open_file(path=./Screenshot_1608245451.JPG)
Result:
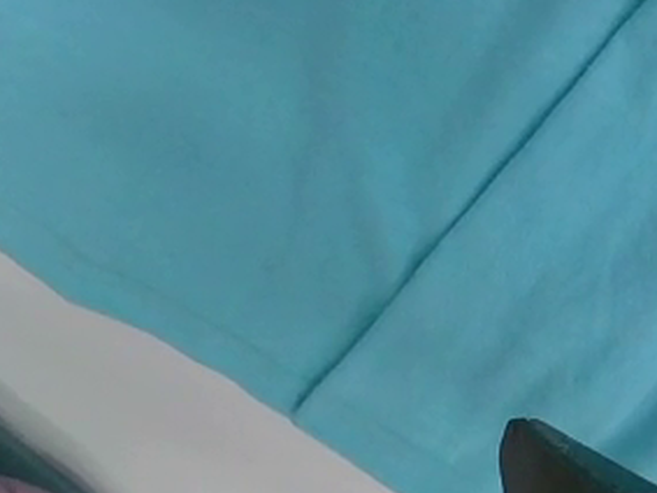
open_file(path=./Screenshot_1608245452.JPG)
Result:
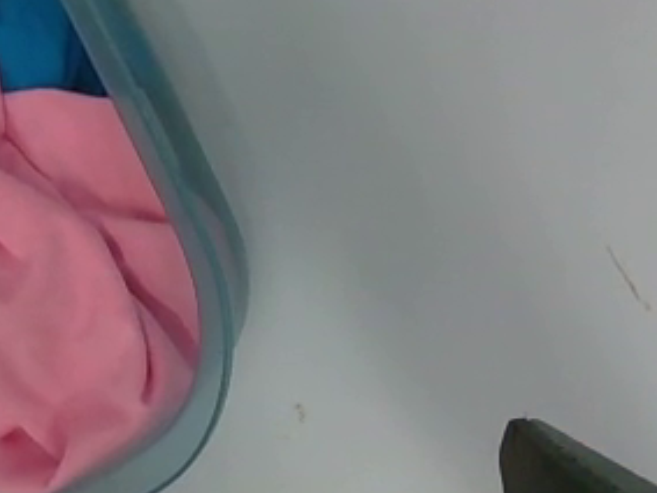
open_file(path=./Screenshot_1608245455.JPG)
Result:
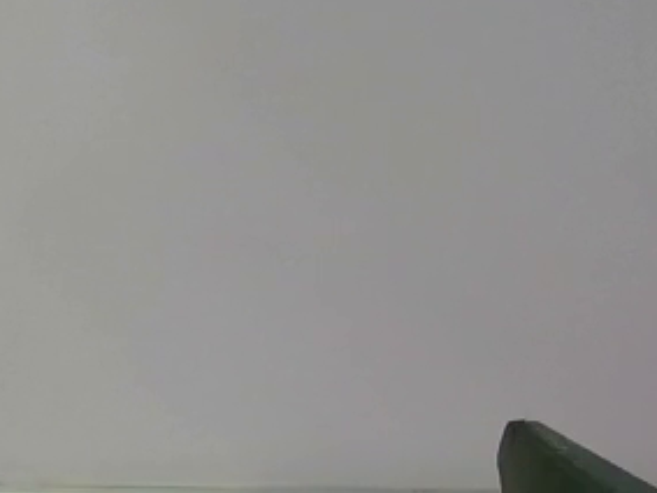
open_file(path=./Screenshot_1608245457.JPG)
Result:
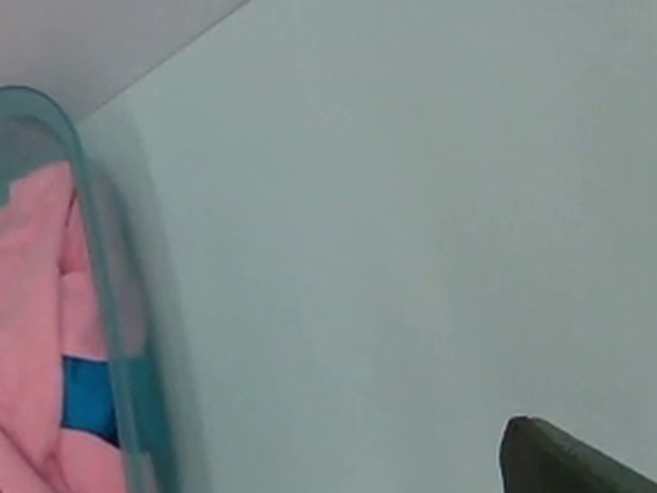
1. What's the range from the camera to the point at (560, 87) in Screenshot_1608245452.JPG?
About 30.8 centimeters.
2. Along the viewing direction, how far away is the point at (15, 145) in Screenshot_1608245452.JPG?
Depth: 33.9 centimeters.
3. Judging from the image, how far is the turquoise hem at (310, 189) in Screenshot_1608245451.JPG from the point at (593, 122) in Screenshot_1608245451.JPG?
Somewhere around 7.7 centimeters.
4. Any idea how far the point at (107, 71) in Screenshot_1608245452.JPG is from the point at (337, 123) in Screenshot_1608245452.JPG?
approx 9.1 centimeters
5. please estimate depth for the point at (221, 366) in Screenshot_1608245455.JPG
I'd estimate 58.1 centimeters.
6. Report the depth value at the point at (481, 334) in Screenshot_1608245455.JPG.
Around 54.5 centimeters.
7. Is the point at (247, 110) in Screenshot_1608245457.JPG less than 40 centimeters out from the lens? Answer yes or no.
no
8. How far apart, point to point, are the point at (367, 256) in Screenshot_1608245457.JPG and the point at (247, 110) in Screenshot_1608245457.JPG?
Looks like 12.5 centimeters.
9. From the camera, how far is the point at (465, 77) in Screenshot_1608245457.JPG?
Around 46.2 centimeters.
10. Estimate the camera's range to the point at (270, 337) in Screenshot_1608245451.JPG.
Roughly 28.5 centimeters from the viewpoint.
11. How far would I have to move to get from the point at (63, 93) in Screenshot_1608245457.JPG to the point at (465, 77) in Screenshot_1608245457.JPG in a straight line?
About 25.6 centimeters.
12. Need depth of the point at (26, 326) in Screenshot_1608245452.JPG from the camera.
It's roughly 32.9 centimeters from the lens.
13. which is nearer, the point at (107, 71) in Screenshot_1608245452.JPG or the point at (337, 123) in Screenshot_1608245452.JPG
That would be the point at (107, 71) in Screenshot_1608245452.JPG.
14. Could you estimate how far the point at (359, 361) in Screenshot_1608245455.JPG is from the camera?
Roughly 56.8 centimeters.
